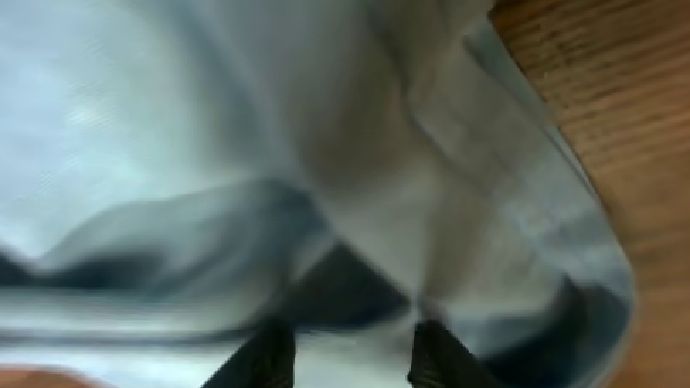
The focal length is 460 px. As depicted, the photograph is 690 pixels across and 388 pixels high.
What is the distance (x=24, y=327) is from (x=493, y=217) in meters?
0.126

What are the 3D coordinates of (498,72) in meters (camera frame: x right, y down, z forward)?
(0.027, -0.022, 0.081)

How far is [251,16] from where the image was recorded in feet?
0.246

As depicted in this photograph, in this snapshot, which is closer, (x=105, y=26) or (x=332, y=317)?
(x=105, y=26)

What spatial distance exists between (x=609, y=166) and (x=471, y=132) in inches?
1.15

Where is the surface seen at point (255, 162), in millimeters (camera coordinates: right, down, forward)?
(-18, -6, 93)

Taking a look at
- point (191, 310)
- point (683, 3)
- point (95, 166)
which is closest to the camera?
point (683, 3)

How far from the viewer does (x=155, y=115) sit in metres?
0.088

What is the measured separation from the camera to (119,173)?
97mm

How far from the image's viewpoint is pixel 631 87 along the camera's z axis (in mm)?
79

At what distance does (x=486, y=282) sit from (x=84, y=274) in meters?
0.099

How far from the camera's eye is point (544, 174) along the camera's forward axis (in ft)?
0.304

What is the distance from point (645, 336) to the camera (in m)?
0.122

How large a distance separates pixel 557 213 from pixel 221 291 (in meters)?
0.080

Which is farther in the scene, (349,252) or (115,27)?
(349,252)

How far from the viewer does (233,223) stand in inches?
4.06

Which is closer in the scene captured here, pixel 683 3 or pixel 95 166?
pixel 683 3

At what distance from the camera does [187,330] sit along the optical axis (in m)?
0.122

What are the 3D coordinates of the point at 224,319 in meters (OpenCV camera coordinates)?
(-0.031, 0.032, 0.119)

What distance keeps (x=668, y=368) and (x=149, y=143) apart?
5.84 inches

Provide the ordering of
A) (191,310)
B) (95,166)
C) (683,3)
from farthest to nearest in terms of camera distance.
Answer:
1. (191,310)
2. (95,166)
3. (683,3)

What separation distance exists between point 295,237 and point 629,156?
7.1cm

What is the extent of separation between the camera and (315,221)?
0.330ft
